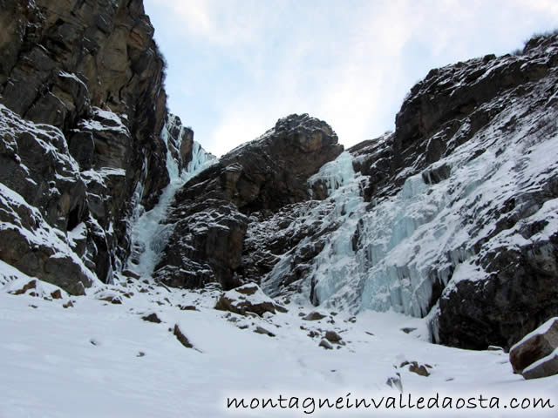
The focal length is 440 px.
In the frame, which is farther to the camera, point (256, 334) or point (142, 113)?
point (142, 113)

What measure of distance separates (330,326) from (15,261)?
12322 millimetres

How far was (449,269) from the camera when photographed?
19312 mm

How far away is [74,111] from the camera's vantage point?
26.3 m

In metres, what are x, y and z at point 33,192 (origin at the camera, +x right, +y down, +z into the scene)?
(-10.85, -0.75, 19.31)

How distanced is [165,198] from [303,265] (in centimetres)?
2292

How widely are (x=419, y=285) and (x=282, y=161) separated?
37.1 metres

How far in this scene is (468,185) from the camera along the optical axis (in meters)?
22.1

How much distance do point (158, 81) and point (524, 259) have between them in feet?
120

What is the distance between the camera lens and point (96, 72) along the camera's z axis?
31141 mm

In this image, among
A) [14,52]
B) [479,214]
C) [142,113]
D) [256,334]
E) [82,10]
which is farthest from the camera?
[142,113]

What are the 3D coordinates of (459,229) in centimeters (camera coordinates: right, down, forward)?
(839, 96, 2036)

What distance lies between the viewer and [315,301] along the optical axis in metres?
32.2

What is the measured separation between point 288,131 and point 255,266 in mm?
21957

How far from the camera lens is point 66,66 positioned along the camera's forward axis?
26.5 metres

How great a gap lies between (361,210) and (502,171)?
18.1m

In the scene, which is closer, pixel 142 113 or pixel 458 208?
pixel 458 208

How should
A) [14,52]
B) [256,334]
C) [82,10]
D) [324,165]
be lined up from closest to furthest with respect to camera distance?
1. [256,334]
2. [14,52]
3. [82,10]
4. [324,165]

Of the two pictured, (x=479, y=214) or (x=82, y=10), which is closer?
(x=479, y=214)

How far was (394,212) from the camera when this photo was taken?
2920 cm

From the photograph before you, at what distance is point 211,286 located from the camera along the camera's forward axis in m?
41.2

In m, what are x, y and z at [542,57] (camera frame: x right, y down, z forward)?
(18.24, -10.46, 30.20)

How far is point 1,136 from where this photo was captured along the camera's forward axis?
739 inches
